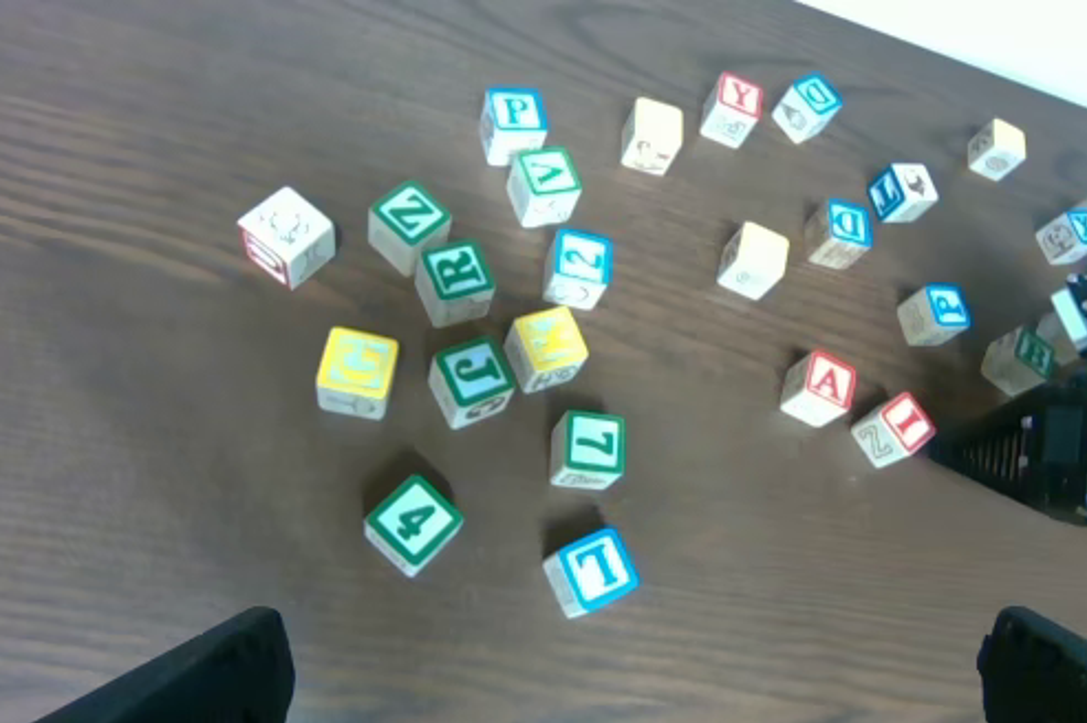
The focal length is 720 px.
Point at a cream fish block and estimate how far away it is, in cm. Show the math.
Pixel: (755, 252)
Edges: (740, 294), (768, 229)
Size in pixels = sqrt((768 - 740)^2 + (294 - 229)^2) = 71 px
Real size ≈ 4.2 cm
Distance from the camera = focal length * real size / size in pixels = 720 * 4.2 / 71 = 42.6 cm
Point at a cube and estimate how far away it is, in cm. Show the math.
Pixel: (358, 353)
Edges: (346, 413), (365, 333)
Size in pixels = sqrt((365 - 346)^2 + (413 - 333)^2) = 82 px
Real size ≈ 3.8 cm
Distance from the camera = focal length * real size / size in pixels = 720 * 3.8 / 82 = 33.4 cm
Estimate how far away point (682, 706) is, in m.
0.34
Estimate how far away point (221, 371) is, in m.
0.33
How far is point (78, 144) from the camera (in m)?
0.34
